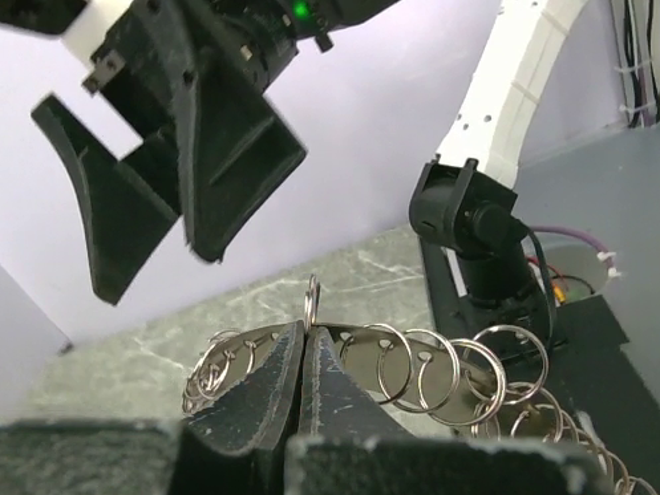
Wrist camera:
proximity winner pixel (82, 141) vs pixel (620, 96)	pixel (82, 141)
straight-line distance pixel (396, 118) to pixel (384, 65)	0.074 m
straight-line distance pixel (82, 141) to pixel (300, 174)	0.502 m
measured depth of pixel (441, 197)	0.451 m
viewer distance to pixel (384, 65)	0.705 m
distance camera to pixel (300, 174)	0.787 m
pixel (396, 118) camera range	0.740 m
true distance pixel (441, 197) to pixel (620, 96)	0.413 m
